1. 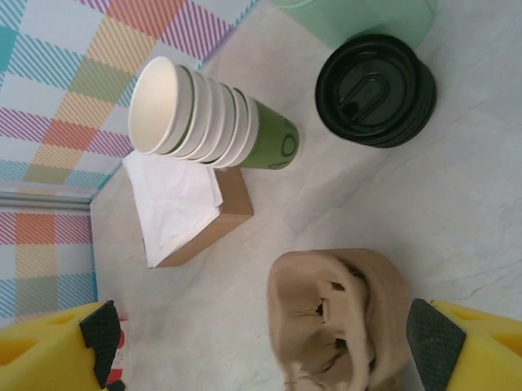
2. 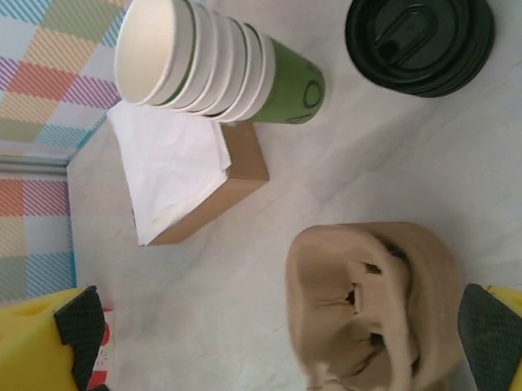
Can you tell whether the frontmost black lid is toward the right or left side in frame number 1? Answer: right
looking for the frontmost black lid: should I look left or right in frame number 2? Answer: right
